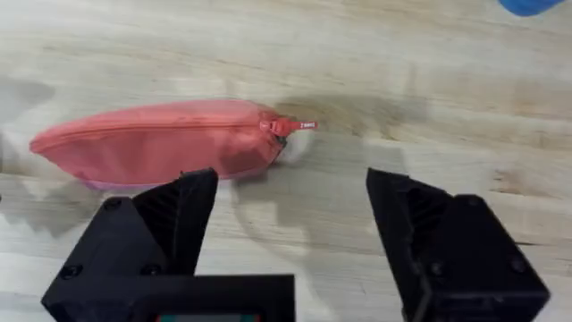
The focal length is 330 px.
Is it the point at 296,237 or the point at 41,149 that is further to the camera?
the point at 296,237

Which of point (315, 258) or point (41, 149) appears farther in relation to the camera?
point (315, 258)

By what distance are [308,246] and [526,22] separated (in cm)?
35.9

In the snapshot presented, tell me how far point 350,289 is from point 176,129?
268 mm

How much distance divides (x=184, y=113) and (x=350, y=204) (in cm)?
20.9

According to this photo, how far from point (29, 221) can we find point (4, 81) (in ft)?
0.522

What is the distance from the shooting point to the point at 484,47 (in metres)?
0.374

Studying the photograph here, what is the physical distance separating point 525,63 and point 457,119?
0.101m

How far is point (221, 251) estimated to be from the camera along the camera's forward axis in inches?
14.96

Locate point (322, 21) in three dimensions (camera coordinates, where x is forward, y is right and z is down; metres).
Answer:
(0.368, 0.036, -0.152)

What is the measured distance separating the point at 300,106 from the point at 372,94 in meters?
0.083

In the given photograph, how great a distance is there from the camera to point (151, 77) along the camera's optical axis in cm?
36.7

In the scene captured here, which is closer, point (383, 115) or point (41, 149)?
point (41, 149)

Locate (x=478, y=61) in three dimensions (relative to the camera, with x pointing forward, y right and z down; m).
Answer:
(0.374, 0.216, -0.109)

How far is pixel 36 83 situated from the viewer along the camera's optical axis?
36.4 centimetres

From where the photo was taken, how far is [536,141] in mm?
381

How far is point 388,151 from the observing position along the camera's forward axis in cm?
37.8

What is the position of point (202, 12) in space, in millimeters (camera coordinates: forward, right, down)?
(364, -98, -160)

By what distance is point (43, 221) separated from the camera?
37.3 centimetres

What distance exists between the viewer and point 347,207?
38.0 centimetres

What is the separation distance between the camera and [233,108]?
0.326m
